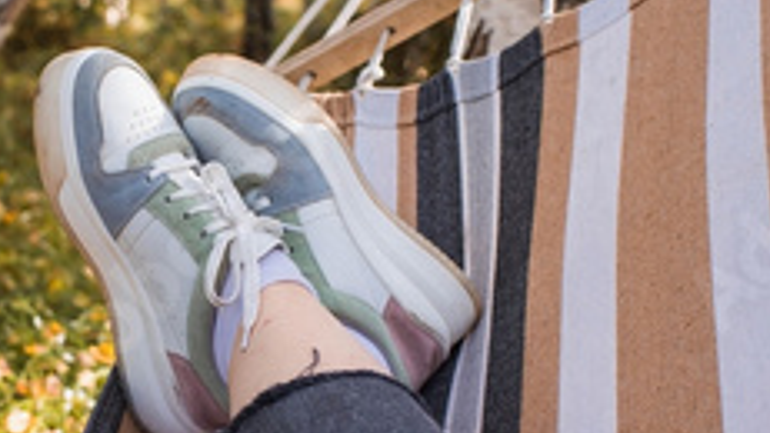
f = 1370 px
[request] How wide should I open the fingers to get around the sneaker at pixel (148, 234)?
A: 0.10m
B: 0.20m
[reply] A
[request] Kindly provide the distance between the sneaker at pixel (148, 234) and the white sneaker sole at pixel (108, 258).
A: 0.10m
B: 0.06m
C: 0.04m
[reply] C
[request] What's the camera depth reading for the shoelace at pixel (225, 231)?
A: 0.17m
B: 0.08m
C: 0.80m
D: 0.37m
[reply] C
